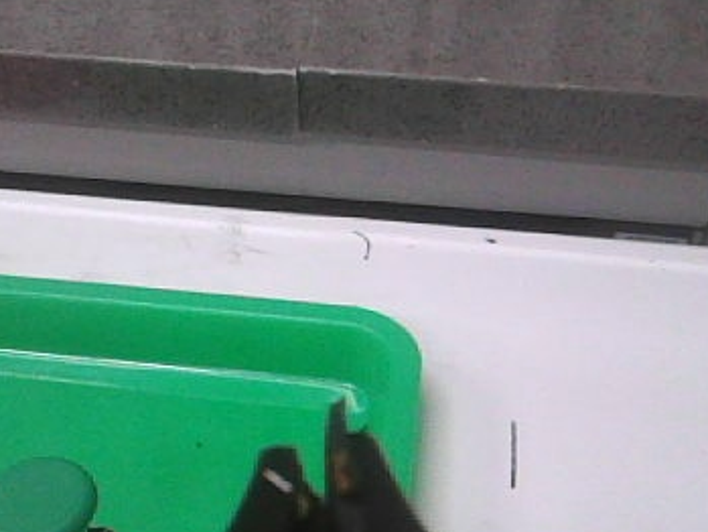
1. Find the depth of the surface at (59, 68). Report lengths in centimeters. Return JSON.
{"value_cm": 54.1}
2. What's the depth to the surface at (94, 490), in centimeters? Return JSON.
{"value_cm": 32.2}
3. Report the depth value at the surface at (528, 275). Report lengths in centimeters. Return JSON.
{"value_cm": 54.0}
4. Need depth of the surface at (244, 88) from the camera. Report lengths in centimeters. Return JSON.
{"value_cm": 53.3}
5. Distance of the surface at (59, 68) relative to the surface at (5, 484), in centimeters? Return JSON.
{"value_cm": 28.8}
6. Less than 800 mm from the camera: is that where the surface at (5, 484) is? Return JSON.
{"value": true}
